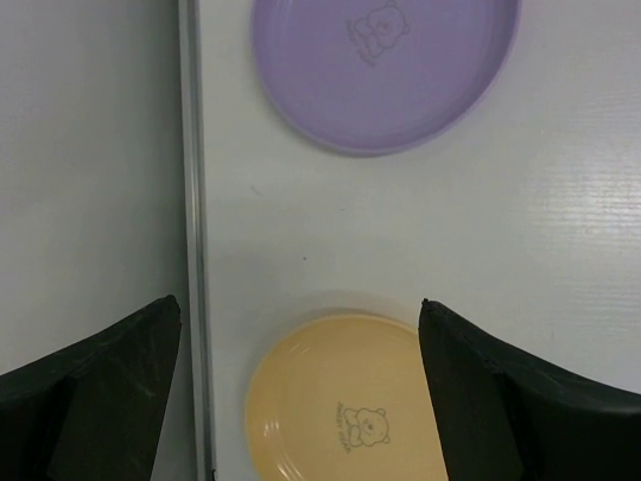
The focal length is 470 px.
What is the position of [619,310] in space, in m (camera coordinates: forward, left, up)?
(0.325, -0.212, -0.050)

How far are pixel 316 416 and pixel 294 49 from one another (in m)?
0.30

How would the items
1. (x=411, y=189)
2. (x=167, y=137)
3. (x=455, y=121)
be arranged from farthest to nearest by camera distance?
(x=167, y=137)
(x=411, y=189)
(x=455, y=121)

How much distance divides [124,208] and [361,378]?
0.28m

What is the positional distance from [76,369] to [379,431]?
0.34m

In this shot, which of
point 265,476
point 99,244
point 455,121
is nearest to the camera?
point 455,121

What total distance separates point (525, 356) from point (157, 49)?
0.50 meters

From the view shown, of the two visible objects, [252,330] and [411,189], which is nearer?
[411,189]

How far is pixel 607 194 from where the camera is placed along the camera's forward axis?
1.063ft

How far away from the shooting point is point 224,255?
41.7 centimetres

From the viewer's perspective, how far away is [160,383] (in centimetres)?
12.7

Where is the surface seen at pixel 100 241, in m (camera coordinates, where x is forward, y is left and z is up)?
(0.431, 0.205, -0.001)

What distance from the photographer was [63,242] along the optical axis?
1.298 feet

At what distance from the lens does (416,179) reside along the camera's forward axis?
0.36 metres

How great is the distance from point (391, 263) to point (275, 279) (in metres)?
0.10

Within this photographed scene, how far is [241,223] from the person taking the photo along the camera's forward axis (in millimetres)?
410

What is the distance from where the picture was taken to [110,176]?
1.446ft

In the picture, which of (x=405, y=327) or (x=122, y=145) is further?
(x=122, y=145)

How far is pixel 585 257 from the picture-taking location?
330 mm

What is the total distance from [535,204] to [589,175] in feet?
0.13

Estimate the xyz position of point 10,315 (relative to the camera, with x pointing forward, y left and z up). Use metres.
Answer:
(0.352, 0.238, -0.057)

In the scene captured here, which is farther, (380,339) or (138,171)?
(138,171)

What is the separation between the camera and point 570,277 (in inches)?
13.13
